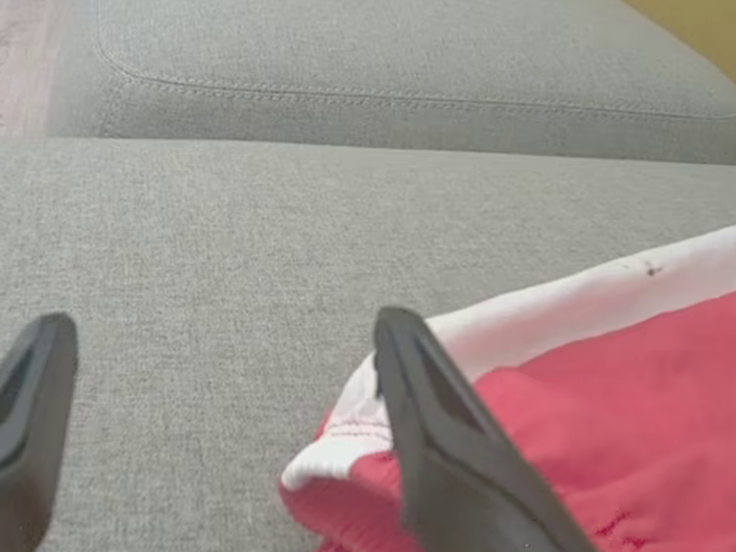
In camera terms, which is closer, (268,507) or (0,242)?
(268,507)

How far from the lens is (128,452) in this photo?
0.184 metres

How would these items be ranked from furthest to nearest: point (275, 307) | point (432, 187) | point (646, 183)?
1. point (646, 183)
2. point (432, 187)
3. point (275, 307)

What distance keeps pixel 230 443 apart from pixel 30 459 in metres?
0.121

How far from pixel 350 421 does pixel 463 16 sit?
51.7cm

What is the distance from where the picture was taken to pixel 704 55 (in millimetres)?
781

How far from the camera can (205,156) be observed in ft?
1.127

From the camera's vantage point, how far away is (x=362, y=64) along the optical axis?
1.791 feet

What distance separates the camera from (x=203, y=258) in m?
0.259

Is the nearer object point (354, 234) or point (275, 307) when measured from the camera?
point (275, 307)

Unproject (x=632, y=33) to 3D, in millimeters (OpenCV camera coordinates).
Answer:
(222, -208, 700)

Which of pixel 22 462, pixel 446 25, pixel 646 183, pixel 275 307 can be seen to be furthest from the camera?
pixel 446 25

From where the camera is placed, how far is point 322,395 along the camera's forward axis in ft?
0.704

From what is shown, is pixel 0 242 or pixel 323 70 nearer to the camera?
pixel 0 242

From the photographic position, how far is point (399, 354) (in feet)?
0.318

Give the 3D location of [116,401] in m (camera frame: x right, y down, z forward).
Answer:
(-0.067, 0.034, 0.196)

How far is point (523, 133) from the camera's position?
22.58 inches

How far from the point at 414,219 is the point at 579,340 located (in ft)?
0.321

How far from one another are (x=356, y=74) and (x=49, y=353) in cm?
47.9

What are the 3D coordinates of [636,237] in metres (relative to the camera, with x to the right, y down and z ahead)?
(0.105, -0.015, 0.328)

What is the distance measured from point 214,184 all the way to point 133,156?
0.046m

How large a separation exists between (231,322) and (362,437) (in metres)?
0.084

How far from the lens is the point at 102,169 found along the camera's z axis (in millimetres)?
315
